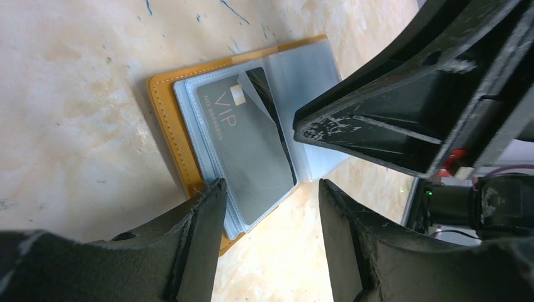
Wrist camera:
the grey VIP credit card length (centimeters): 8.4
